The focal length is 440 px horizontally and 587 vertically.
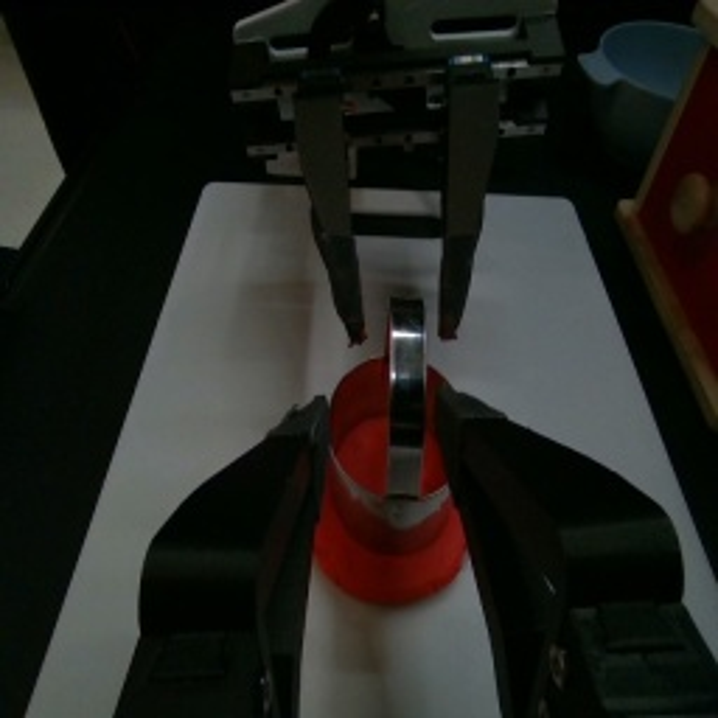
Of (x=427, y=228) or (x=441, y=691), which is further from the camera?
(x=427, y=228)

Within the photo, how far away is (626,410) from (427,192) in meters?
0.18

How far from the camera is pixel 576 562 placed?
0.07 metres

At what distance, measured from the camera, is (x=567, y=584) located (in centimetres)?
7.1

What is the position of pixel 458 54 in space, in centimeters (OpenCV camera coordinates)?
(4.1, -9.3, 17.7)

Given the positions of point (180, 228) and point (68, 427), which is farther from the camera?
point (180, 228)

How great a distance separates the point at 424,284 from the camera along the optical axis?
28.7 cm

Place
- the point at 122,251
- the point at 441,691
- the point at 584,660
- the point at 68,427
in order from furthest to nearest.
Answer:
1. the point at 122,251
2. the point at 68,427
3. the point at 441,691
4. the point at 584,660

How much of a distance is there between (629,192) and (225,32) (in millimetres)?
406

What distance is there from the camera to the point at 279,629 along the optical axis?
101mm

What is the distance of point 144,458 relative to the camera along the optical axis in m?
0.22

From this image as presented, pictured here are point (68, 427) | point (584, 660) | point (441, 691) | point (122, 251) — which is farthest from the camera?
point (122, 251)

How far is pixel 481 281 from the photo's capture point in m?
0.29

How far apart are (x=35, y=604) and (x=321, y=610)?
0.394ft

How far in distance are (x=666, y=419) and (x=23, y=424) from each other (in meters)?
0.34

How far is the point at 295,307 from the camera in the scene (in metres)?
0.27

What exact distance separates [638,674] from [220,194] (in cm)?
32.1

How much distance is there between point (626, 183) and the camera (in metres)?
0.35

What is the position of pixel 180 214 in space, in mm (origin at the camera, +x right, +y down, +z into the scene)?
(-127, -77, 311)

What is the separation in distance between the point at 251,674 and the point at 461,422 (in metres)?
0.07

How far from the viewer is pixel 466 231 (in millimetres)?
195

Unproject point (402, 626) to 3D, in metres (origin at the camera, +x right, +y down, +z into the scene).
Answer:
(0.018, 0.085, 0.184)

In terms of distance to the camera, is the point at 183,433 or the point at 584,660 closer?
the point at 584,660
